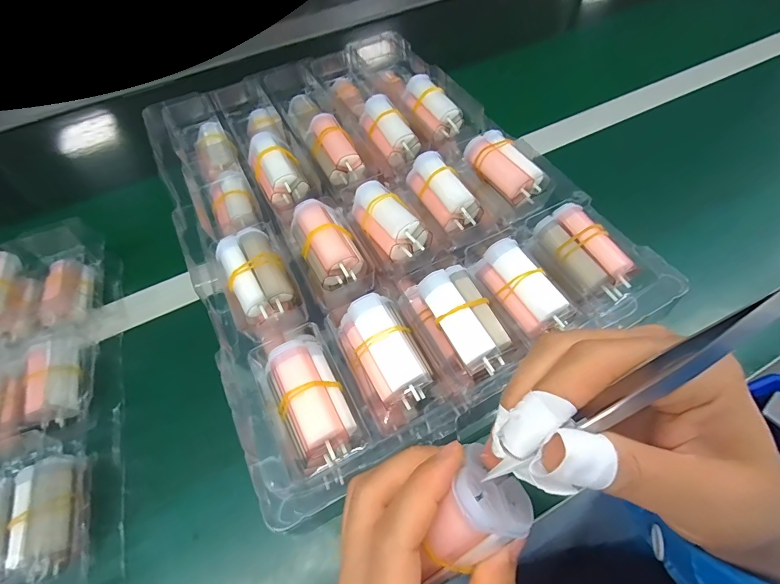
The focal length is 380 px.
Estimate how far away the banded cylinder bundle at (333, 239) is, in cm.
27.3
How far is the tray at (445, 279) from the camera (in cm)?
32.8
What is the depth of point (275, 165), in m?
0.306
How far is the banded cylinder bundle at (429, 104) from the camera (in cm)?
34.9
